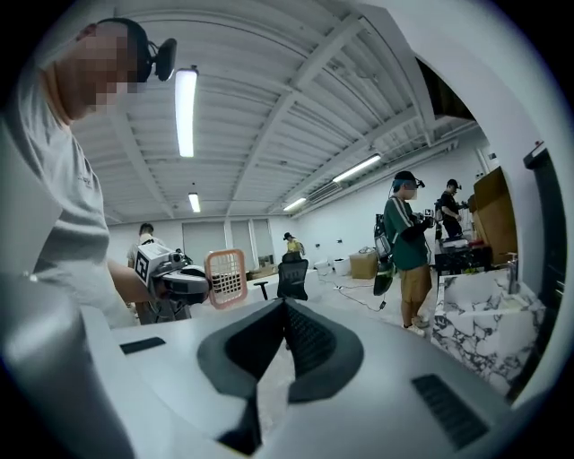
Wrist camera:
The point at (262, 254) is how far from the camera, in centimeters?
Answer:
518.8 cm.
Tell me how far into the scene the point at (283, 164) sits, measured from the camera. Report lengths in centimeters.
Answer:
275.5 cm.
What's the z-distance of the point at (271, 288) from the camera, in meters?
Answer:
2.199 m.
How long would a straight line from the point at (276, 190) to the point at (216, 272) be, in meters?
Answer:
4.018 m.
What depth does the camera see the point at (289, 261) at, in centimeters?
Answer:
210.6 cm.
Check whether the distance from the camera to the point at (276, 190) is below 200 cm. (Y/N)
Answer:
N.
